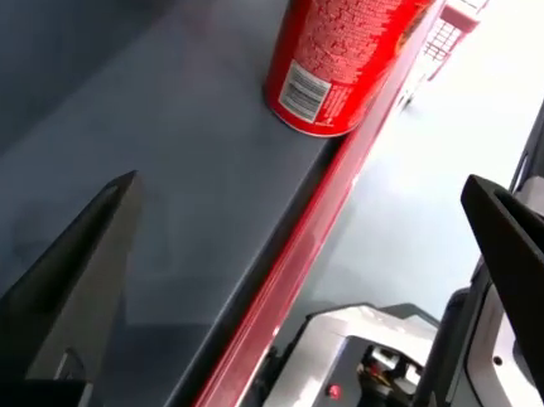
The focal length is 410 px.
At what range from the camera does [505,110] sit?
1.549 meters

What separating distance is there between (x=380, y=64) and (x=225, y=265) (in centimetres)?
12.9

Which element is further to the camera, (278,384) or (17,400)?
(278,384)

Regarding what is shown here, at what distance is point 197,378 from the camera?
0.598 feet

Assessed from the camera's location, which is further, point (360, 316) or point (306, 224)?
point (360, 316)

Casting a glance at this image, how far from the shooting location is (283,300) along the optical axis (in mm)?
222

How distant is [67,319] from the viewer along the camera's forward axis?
0.077 metres

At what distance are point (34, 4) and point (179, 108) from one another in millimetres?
117

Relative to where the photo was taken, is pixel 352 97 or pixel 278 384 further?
pixel 278 384

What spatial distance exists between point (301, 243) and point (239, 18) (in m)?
0.165

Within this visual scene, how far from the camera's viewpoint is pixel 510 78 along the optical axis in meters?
1.598

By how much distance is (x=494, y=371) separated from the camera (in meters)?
0.343

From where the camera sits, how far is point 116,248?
0.102m

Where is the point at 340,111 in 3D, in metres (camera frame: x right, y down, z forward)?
(0.039, -0.053, 0.237)

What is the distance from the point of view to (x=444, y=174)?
1.446 metres

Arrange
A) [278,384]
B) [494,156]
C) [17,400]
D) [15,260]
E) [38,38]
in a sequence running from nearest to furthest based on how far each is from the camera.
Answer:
[17,400] → [15,260] → [38,38] → [278,384] → [494,156]

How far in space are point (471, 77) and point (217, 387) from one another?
1.748 m

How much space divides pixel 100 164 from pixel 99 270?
0.462 feet

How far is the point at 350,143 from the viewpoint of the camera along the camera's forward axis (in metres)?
0.260

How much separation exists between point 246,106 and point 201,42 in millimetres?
57

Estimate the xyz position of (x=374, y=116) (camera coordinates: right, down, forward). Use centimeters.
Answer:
(7.1, -6.0, 28.7)

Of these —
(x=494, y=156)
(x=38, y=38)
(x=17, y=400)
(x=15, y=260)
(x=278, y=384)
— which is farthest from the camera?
(x=494, y=156)

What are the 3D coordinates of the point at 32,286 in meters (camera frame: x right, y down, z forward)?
(-0.047, 0.016, 0.081)
